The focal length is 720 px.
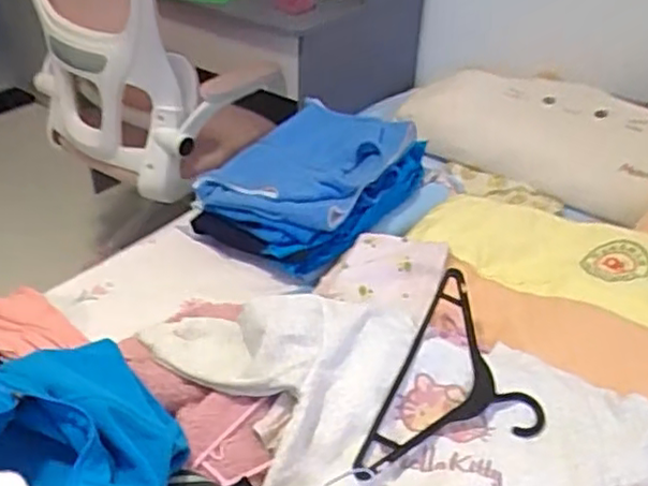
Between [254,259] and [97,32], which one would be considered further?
[97,32]

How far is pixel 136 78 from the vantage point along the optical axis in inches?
61.68

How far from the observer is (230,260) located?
137.9 centimetres

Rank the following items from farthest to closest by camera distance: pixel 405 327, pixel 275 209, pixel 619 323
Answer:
pixel 275 209 > pixel 619 323 > pixel 405 327

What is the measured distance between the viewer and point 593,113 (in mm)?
1665

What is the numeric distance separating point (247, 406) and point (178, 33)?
4.148ft

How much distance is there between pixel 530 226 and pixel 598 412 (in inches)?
20.53

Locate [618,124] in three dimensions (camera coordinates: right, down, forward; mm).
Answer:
(662, -264, 1665)

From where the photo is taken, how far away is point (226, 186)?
4.503 feet

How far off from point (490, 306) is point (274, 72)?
75.8cm

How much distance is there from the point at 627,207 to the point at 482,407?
75.7 cm

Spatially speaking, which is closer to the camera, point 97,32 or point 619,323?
point 619,323

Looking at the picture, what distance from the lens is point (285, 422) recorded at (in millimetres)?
926

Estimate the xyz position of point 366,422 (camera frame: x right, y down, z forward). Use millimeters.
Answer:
(55, 235, 933)

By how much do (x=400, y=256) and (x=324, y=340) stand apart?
324mm

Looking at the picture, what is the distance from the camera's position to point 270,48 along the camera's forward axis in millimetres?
1834

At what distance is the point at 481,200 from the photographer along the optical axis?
1553 mm

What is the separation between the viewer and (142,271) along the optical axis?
132.3 centimetres

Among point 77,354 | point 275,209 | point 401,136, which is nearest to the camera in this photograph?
point 77,354

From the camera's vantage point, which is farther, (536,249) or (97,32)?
(97,32)

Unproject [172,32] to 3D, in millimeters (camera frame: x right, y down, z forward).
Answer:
(-399, -551, 1907)

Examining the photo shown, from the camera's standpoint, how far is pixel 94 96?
5.436 feet

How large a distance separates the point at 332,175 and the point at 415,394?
0.564m
